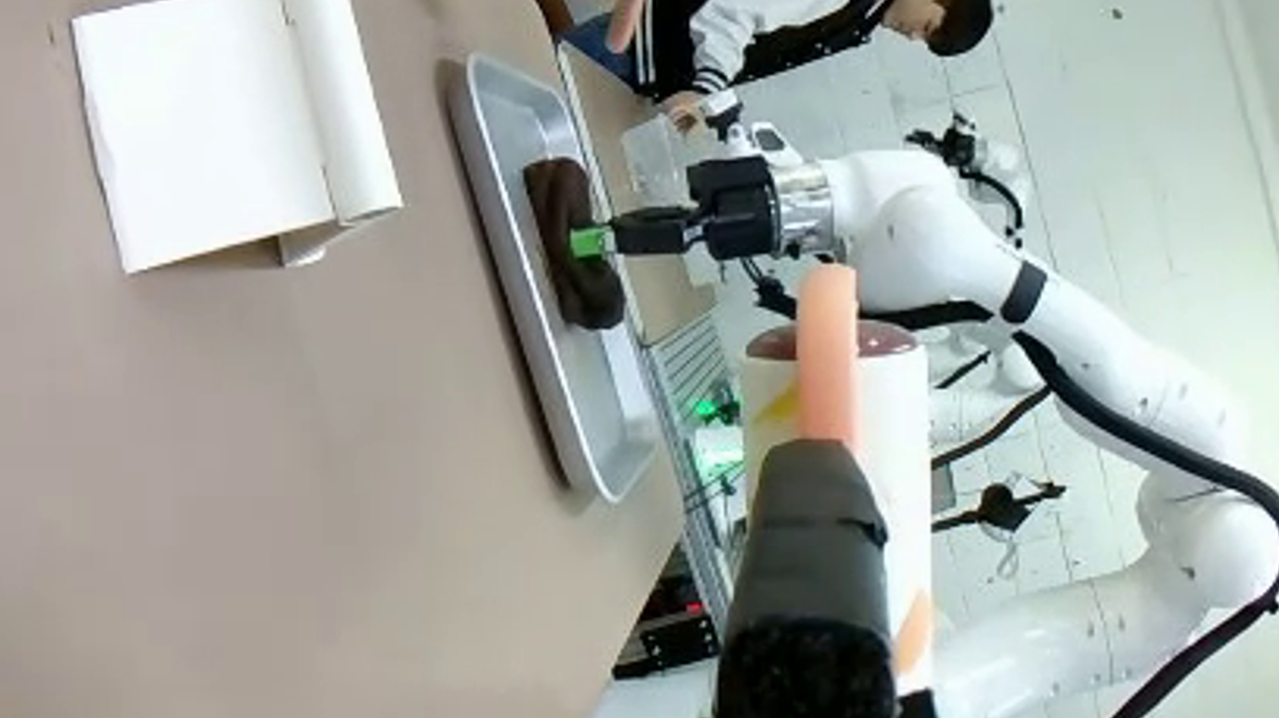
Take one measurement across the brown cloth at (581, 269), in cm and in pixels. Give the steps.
Real size ~ 15.1 cm
Edges: (550, 162), (599, 327)
Apparent size = sqrt((599 - 550)**2 + (327 - 162)**2) = 172 px
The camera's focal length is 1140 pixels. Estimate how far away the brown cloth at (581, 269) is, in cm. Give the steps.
Distance = focal length * real size / apparent size = 1140 * 15.1 / 172 = 100.1 cm
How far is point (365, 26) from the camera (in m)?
0.665
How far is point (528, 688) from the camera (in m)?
0.670
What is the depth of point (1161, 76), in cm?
364.3
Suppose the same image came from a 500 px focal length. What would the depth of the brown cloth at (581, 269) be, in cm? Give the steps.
Distance = focal length * real size / apparent size = 500 * 15.1 / 172 = 43.9 cm
